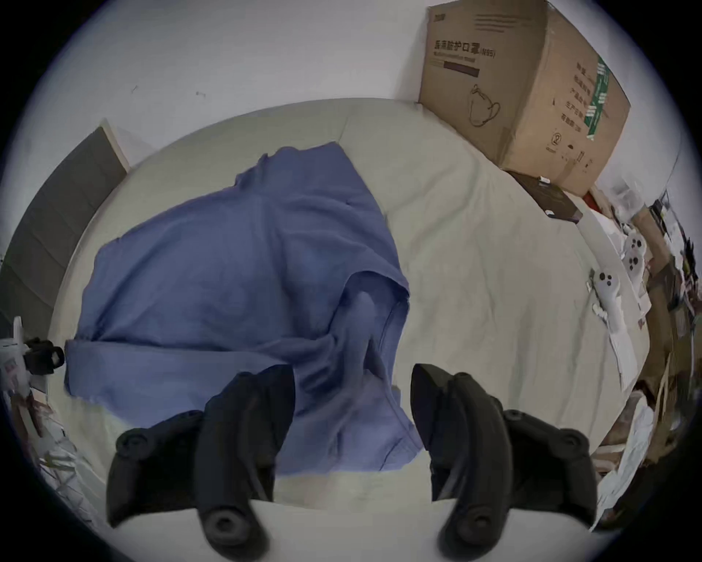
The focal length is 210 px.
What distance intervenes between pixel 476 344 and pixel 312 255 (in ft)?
0.618

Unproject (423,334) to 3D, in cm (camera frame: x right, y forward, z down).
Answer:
(6.7, 18.0, 4.9)

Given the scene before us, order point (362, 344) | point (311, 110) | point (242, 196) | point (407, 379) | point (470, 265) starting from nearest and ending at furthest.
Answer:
1. point (407, 379)
2. point (362, 344)
3. point (470, 265)
4. point (242, 196)
5. point (311, 110)

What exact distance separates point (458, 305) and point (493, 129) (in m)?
0.490

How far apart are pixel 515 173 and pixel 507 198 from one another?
17.9 cm

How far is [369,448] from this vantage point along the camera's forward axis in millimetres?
131

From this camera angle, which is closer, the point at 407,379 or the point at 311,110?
the point at 407,379

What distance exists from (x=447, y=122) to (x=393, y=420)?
780 millimetres

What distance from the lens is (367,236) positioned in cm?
22.6

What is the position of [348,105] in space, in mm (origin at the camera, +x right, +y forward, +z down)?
(-9, 551, -610)

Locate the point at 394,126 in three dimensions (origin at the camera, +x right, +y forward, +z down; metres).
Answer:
(0.112, 0.433, -0.401)

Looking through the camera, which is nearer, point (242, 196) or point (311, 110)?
point (242, 196)

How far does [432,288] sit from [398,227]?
0.087 metres

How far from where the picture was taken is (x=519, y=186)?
32.9cm

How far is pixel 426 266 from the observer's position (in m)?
0.216

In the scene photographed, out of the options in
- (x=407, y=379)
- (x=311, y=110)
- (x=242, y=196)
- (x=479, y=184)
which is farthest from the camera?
(x=311, y=110)

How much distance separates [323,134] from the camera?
39.3cm

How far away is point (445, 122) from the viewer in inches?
19.79

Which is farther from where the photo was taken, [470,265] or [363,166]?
[363,166]

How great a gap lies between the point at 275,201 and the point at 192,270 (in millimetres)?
142

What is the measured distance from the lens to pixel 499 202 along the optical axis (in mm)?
286

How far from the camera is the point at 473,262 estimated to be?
22.1 centimetres

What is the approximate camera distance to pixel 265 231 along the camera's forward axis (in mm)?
229
